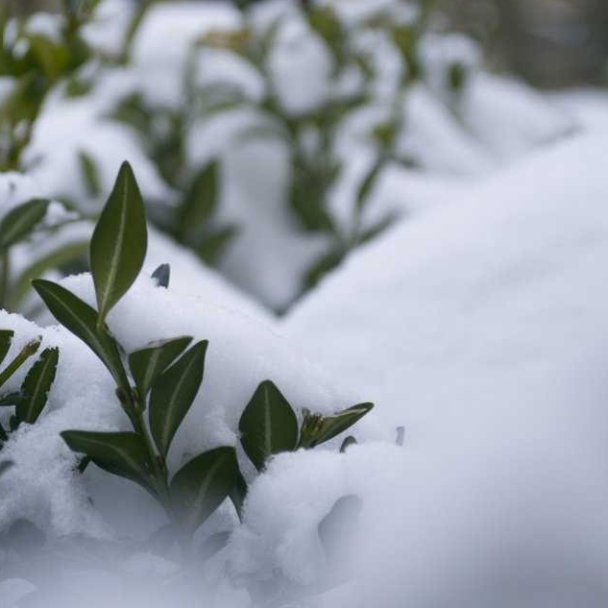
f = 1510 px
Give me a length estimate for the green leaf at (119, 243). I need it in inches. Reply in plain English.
The longest measurement of the green leaf at (119, 243) is around 1.0 in.
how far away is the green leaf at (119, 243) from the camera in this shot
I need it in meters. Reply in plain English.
The green leaf at (119, 243) appears at a camera distance of 0.248 m.
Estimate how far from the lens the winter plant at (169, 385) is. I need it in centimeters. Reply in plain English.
The estimated depth of the winter plant at (169, 385) from the camera is 24.5 cm.
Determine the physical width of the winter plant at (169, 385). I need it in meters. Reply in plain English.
The physical width of the winter plant at (169, 385) comes out to 0.050 m.
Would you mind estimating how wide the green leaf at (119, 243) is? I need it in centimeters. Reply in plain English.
In reality, the green leaf at (119, 243) is 0.9 cm wide.
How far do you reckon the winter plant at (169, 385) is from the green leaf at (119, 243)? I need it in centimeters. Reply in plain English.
A straight line from the winter plant at (169, 385) to the green leaf at (119, 243) would be 2.5 cm long.
